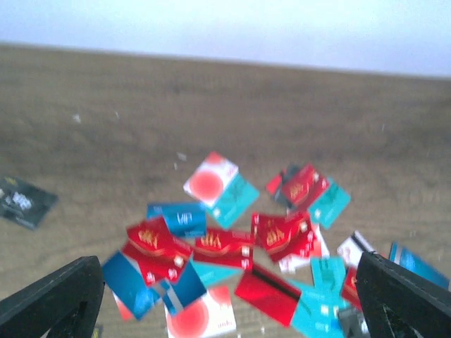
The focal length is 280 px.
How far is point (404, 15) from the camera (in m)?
0.533
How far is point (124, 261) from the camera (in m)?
0.366
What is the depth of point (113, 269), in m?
0.359
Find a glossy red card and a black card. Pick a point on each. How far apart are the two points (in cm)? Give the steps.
Glossy red card: at (261, 288), depth ≈ 38.4 cm
Black card: at (25, 203), depth ≈ 37.6 cm
Gap across the image ≈ 34.6 cm
Depth gap = 38.4 - 37.6 = 0.8 cm
Straight-line distance = sqrt(gap across the image^2 + depth gap^2) = sqrt(34.6^2 + 0.8^2) = 34.6 cm
